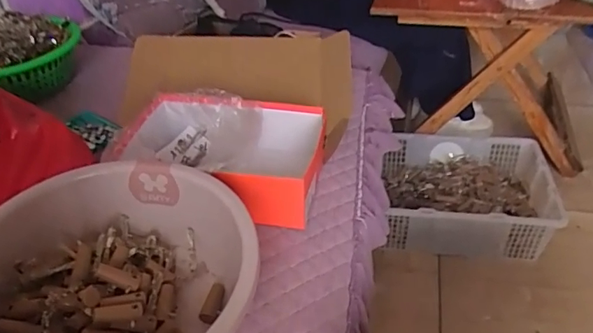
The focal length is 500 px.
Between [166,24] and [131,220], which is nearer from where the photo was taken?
[131,220]

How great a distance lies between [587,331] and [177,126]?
36.88 inches

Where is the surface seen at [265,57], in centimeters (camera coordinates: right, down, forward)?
(-6.6, -23.0, 106.1)

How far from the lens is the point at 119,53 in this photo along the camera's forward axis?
122.7 centimetres

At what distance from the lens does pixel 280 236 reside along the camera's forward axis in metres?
0.74

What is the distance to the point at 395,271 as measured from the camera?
1.23m

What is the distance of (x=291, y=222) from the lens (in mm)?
734

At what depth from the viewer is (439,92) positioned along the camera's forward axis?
1501 millimetres

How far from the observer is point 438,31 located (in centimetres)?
122.6

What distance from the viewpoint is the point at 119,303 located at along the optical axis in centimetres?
55.4

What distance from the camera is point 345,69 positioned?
1.02 meters

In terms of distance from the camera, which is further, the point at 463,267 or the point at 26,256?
the point at 463,267

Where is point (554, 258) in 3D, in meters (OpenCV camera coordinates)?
(0.626, 0.223, 1.215)

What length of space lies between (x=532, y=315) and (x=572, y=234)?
299 millimetres

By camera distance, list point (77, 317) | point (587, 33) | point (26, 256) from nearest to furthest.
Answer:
1. point (77, 317)
2. point (26, 256)
3. point (587, 33)

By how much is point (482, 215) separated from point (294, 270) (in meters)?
0.62

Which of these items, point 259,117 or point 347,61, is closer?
point 259,117

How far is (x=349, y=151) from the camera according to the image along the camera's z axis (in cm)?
91.0

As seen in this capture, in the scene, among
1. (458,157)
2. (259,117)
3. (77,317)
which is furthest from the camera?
(458,157)

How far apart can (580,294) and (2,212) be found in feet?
3.77

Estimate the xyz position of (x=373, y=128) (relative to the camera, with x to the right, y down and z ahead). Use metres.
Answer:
(0.149, -0.074, 0.977)

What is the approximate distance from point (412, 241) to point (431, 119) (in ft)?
1.30

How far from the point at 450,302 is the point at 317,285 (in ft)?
1.91
